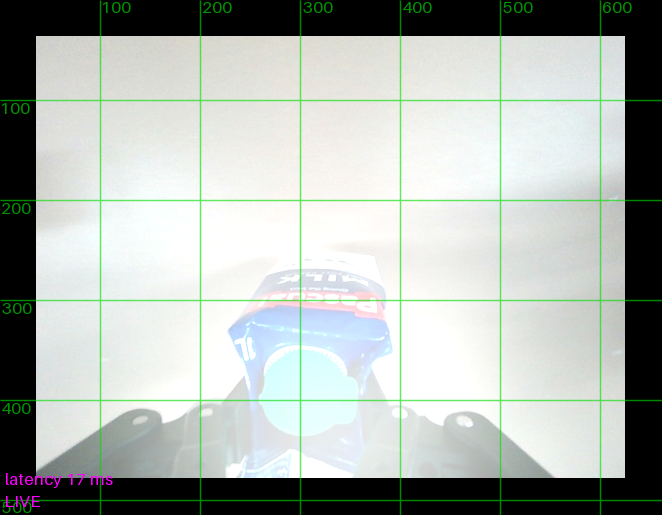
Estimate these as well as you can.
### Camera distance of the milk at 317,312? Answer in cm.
Around 14.3 cm.

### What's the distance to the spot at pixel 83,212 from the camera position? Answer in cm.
Around 37.2 cm.

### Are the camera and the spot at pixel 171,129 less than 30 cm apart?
No.

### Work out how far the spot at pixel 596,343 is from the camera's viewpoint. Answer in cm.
Around 42.2 cm.

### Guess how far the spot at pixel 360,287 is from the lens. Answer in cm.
Around 17.6 cm.

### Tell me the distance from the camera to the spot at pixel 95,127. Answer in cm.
Around 36.1 cm.

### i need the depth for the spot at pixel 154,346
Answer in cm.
Around 39.5 cm.

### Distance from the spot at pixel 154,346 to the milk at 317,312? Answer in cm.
Around 32.6 cm.

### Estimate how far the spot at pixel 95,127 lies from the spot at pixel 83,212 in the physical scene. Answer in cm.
Around 8.8 cm.

